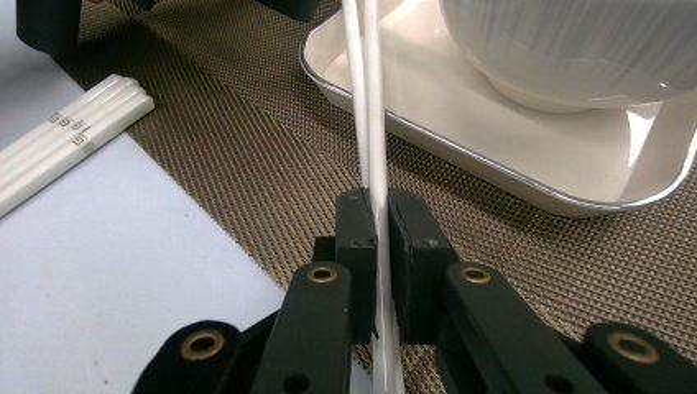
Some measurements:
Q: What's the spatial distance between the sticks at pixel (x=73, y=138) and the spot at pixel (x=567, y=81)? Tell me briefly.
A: Around 0.190 m.
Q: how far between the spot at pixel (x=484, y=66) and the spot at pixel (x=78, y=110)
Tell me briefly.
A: I get 0.174 m.
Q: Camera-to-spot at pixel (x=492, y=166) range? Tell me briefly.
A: Somewhere near 0.118 m.
